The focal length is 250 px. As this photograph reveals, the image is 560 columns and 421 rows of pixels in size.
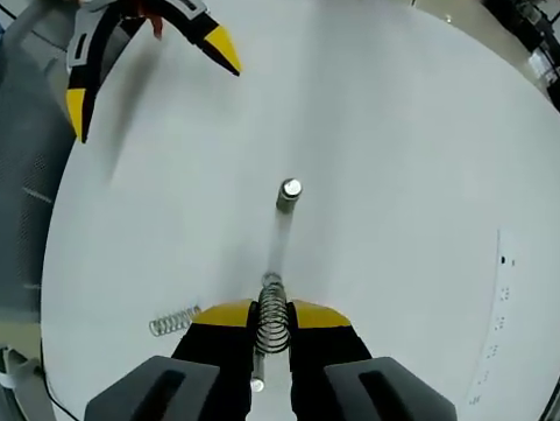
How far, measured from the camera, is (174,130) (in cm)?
23.0

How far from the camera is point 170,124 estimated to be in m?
0.23

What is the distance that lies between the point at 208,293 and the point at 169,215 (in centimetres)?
8.0

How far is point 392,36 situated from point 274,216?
338mm

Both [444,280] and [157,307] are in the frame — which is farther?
[444,280]

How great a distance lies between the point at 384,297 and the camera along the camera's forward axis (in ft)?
0.70

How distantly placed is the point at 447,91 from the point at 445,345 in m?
0.34

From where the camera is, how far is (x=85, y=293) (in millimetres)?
190

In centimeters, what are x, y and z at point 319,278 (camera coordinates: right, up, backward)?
(3.6, -6.0, -21.3)

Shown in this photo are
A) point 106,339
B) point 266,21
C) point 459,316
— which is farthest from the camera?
point 266,21

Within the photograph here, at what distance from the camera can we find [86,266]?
195 millimetres

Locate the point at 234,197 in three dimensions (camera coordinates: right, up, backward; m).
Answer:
(-0.041, 0.011, -0.221)

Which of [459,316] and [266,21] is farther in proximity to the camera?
[266,21]

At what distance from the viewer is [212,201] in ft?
0.72

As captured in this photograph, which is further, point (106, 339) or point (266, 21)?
point (266, 21)

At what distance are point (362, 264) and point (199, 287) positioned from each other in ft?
0.49

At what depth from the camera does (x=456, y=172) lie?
0.809ft

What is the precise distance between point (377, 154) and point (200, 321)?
22.7 cm

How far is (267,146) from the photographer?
23.3 centimetres

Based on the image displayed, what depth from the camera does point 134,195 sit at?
21.4 cm

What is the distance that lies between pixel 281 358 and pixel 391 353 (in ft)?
0.37

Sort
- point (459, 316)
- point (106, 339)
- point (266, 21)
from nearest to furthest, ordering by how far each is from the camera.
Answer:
1. point (106, 339)
2. point (459, 316)
3. point (266, 21)

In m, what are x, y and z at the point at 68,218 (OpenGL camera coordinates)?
(-0.237, -0.014, -0.202)
